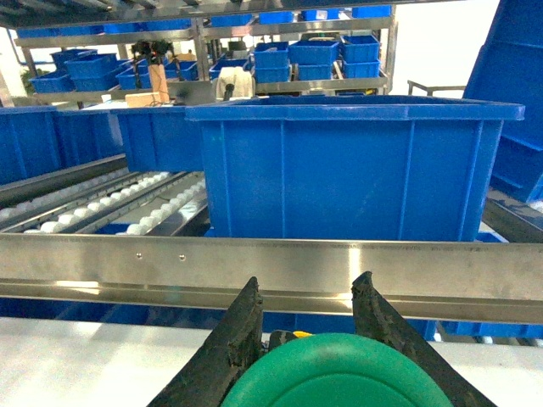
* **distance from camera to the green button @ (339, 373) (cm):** 6.6
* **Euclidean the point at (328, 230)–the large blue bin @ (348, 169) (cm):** 7.6
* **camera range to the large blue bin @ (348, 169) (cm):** 37.3
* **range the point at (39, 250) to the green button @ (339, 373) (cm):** 48.9
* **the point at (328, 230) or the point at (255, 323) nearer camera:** point at (255, 323)
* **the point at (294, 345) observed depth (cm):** 7.0
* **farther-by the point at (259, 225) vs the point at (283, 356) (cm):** 34.1
